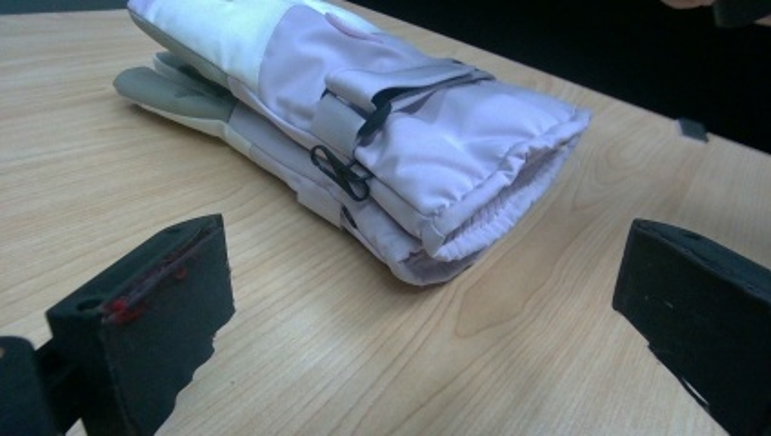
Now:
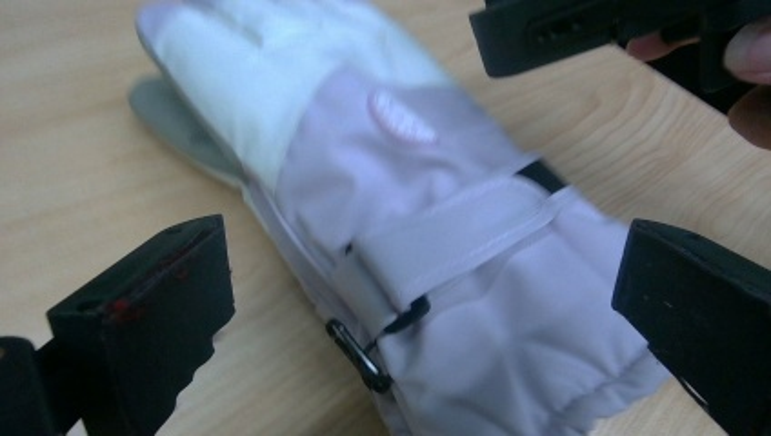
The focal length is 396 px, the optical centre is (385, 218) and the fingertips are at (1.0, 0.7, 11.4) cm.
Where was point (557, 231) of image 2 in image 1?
[479, 85]
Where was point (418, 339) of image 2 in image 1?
[386, 138]
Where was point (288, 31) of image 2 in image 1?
out of view
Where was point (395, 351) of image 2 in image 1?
[371, 152]
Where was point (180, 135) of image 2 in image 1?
[166, 95]
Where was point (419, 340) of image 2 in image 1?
[387, 138]
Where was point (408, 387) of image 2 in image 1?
[385, 169]
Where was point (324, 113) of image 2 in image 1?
[293, 24]
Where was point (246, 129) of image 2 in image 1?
[230, 46]
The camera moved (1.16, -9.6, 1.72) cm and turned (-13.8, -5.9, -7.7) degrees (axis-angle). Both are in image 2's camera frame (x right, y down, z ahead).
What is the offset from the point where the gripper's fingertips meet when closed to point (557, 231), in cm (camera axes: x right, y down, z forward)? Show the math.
Match in image 1: (479, 85)
Lens distortion: small
Corrected for the turn = (479, 85) rotated by (13.8, 5.9, 7.7) degrees = (565, -20)
Disparity in y = -20 − 231 = -251 px
Pixels from centre = -20 − 218 = -238 px
Depth = (focal length × move down − pixels from centre × move ahead) / disparity = (396 × (-9.6) − (-238) × 1.72) / (-251) = (-3801.6 − (-409.36)) / (-251) = -3392.24 / (-251) = 13.5 cm
Right of the camera = (x − centre x) × depth / focal length = (557 − 385) × 13.5 / 396 = 5.9 cm
Down from the camera = (y − centre y) × depth / focal length = (231 − 218) × 13.5 / 396 = 0.4 cm
From the fingertips = (right, down, depth) − fingertips = (5.9, 0.4, 13.5) − (1.0, 0.7, 11.4) = (4.9, -0.3, 2.1) cm
Between the fingers? no
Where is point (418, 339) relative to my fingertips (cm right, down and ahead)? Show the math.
Match in image 1: (386, 138)
Lens distortion: small
Corrected for the turn = (386, 138) rotated by (13.8, 5.9, 7.7) degrees = (447, 35)
Disparity in y = 35 − 339 = -304 px
Pixels from centre = 35 − 218 = -183 px
Depth = (focal length × move down − pixels from centre × move ahead) / disparity = (396 × (-9.6) − (-183) × 1.72) / (-304) = (-3801.6 − (-314.76)) / (-304) = -3486.84 / (-304) = 11.5 cm
Right of the camera = (x − centre x) × depth / focal length = (418 − 385) × 11.5 / 396 = 1.0 cm
Down from the camera = (y − centre y) × depth / focal length = (339 − 218) × 11.5 / 396 = 3.5 cm
From the fingertips = (right, down, depth) − fingertips = (1.0, 3.5, 11.5) − (1.0, 0.7, 11.4) = (0.0, 2.8, 0.1) cm
Between the fingers? no
